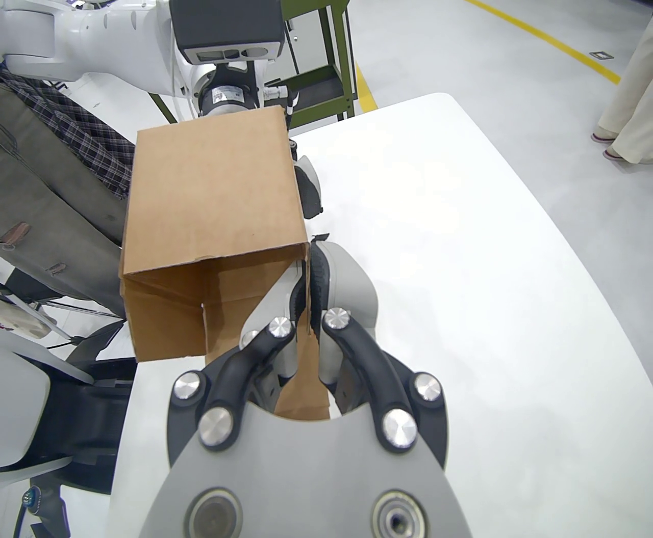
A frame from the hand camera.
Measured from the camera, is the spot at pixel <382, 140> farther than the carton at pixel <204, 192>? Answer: Yes
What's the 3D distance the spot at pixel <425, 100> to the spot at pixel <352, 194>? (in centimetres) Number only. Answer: 27.8
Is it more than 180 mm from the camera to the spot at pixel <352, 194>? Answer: Yes
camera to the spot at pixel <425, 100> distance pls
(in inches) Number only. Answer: 19.0
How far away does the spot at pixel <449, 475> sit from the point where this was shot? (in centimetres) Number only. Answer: 20.4
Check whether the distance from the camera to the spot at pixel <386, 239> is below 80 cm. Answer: Yes
